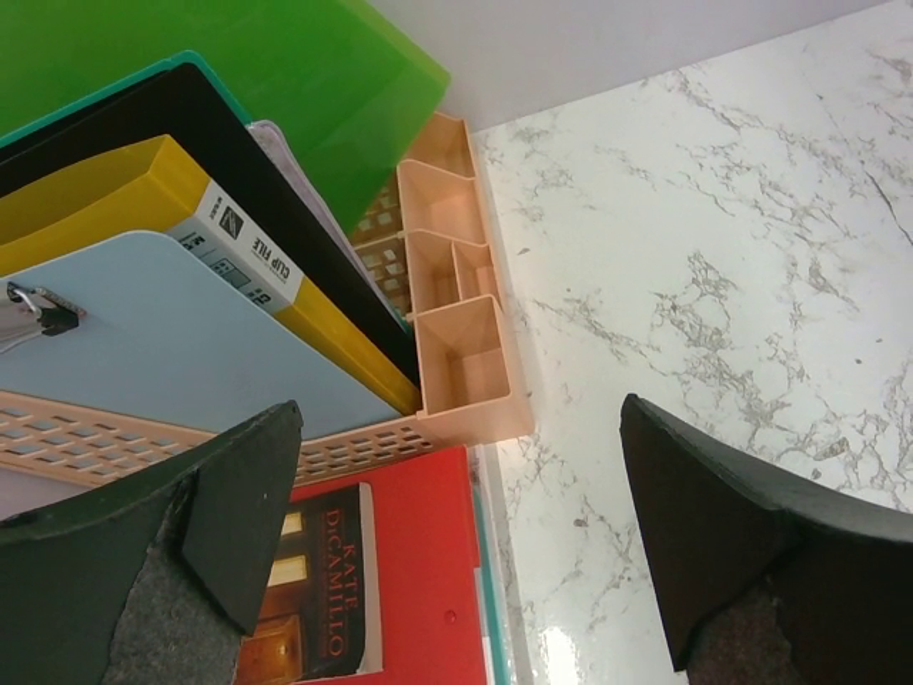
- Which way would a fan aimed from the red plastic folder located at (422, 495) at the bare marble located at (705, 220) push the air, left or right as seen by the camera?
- right
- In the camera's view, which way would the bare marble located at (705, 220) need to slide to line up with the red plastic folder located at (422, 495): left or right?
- left
